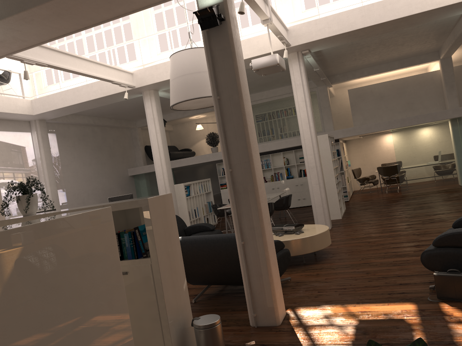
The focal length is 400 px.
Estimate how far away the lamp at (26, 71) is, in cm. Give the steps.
Endpoints: (24, 62), (25, 79)
True size ≈ 36.9 cm
Apparent size = sqrt((25 - 24)^2 + (79 - 62)^2) = 17 px
Distance = focal length * true size / apparent size = 400 * 36.9 / 17 = 868.2 cm
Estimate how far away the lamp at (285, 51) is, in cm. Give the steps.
Endpoints: (286, 44), (284, 59)
True size ≈ 36.9 cm
Apparent size = sqrt((286 - 284)^2 + (59 - 44)^2) = 15 px
Distance = focal length * true size / apparent size = 400 * 36.9 / 15 = 984.0 cm
